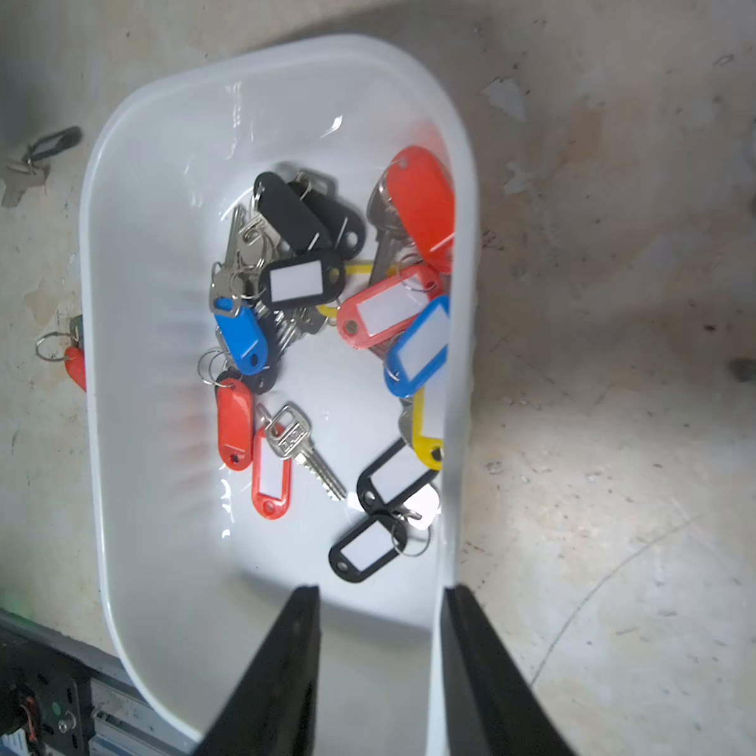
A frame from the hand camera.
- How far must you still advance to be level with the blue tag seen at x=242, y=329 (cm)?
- 13.4 cm.
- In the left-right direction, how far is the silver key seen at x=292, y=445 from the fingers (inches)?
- For the silver key seen at x=292, y=445: 1.4 in left.
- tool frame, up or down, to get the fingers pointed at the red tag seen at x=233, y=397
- For pointing at the red tag seen at x=233, y=397, the required vertical shift in the gripper's own frame is down.
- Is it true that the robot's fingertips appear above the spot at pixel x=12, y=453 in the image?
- No.
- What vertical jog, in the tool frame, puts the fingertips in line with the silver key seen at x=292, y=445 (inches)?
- The up/down offset of the silver key seen at x=292, y=445 from the tool axis, in gripper coordinates, is 1.5 in down.
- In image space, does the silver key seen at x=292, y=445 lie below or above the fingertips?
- The silver key seen at x=292, y=445 appears above the fingertips in the image.
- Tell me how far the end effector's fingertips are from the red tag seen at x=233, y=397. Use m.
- Around 0.144 m to the red tag seen at x=233, y=397.
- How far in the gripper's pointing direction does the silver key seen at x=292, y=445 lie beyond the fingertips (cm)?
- Estimated 11.3 cm.
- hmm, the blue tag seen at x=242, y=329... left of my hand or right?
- I'd say left.
